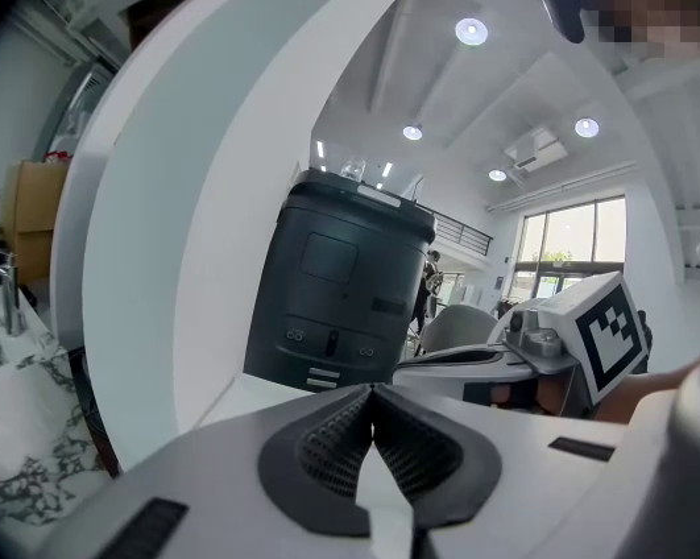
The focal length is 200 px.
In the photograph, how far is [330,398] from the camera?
0.085 metres

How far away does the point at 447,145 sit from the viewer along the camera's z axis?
4.813 meters

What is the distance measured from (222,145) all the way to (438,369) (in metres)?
0.285

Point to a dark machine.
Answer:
(338, 292)

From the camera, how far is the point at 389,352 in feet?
2.092

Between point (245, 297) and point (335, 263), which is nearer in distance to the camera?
point (245, 297)

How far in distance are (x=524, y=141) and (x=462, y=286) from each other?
15.562 feet

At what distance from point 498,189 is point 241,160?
7606mm

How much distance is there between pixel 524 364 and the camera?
0.313 feet

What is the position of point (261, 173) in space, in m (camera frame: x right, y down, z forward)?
(-0.134, -0.158, 0.270)

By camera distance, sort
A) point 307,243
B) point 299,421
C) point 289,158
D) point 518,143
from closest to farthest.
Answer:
point 299,421 → point 289,158 → point 307,243 → point 518,143

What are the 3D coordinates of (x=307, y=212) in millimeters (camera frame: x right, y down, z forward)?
(-127, -198, 577)

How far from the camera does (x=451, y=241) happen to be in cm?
572.0

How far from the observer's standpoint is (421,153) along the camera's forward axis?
16.852ft

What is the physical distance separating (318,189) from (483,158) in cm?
654.5

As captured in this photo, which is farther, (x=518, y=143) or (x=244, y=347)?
(x=518, y=143)

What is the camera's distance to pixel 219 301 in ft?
0.867

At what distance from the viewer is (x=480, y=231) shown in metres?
5.611
